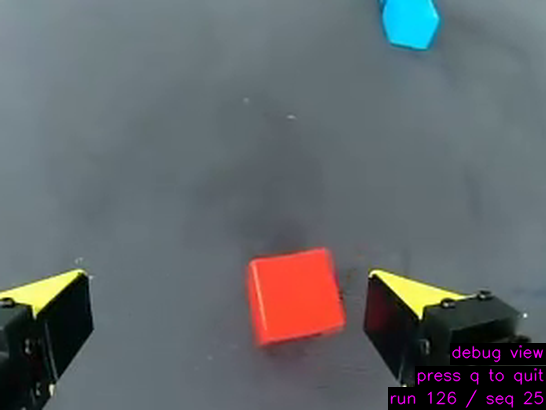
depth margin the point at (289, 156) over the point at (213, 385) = 0.05 meters.
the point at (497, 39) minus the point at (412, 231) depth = 0.08 meters.
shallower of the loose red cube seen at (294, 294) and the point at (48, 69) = The loose red cube seen at (294, 294).
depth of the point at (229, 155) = 0.19 meters.
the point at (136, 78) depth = 0.21 meters.
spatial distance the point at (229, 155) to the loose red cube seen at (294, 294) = 0.09 meters.
